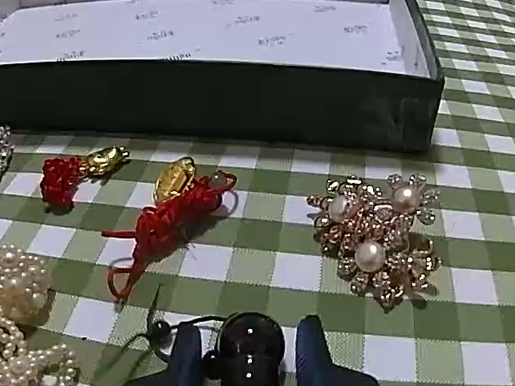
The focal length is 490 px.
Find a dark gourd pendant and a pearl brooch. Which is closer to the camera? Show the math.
Dark gourd pendant: at (253, 365), depth ≈ 11.4 cm
Pearl brooch: at (379, 240), depth ≈ 14.4 cm
Comparison: 11.4 < 14.4
Closer to the camera: dark gourd pendant
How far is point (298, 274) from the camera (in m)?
0.15
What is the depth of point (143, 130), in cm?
21.0
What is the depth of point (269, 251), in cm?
15.7
